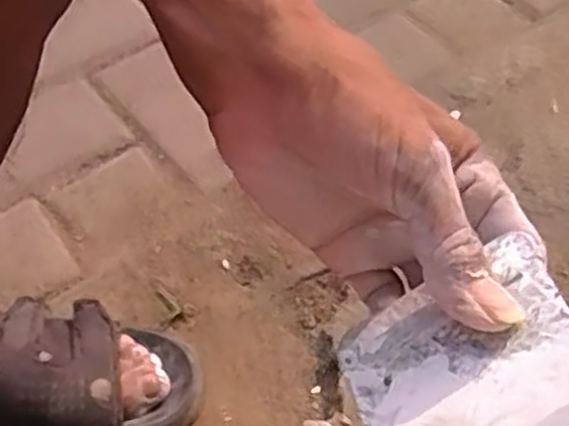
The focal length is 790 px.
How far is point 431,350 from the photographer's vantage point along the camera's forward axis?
0.860ft

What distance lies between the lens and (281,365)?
587 millimetres

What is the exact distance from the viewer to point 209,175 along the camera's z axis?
2.347 ft

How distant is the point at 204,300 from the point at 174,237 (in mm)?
69

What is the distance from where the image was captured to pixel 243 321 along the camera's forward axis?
617 mm

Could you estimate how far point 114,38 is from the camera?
0.847 metres

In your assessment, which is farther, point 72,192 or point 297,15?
point 72,192

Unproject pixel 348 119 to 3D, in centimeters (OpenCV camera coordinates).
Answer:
(2.1, -2.9, 25.7)

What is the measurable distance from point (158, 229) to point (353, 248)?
393mm

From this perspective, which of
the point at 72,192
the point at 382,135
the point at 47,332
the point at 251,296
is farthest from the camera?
the point at 72,192

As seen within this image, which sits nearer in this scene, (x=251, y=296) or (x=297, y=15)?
(x=297, y=15)

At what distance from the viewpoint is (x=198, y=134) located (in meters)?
0.738

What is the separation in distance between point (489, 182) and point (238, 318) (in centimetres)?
36.6

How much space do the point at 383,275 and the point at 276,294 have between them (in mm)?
318

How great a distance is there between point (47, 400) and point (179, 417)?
0.085 m

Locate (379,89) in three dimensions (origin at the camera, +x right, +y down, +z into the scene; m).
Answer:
(0.031, -0.039, 0.261)

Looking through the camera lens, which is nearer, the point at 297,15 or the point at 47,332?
the point at 297,15

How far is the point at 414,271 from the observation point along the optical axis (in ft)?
1.042

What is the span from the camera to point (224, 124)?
280 millimetres

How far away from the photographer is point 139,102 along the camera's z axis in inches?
30.65

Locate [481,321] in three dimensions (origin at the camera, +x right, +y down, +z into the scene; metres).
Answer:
(0.063, 0.035, 0.245)

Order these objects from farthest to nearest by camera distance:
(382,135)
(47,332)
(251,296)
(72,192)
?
(72,192) → (251,296) → (47,332) → (382,135)
